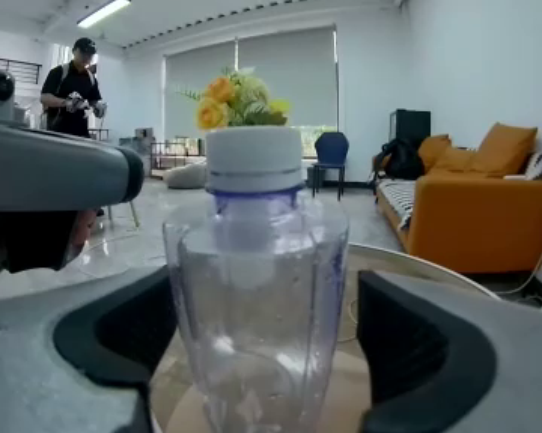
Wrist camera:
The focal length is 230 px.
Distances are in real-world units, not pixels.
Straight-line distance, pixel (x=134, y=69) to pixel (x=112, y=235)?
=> 430 centimetres
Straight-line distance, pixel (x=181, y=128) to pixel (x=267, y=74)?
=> 204 centimetres
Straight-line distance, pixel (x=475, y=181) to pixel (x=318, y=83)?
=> 310 centimetres
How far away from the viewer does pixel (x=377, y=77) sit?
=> 274 centimetres
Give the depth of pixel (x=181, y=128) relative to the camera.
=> 411 centimetres
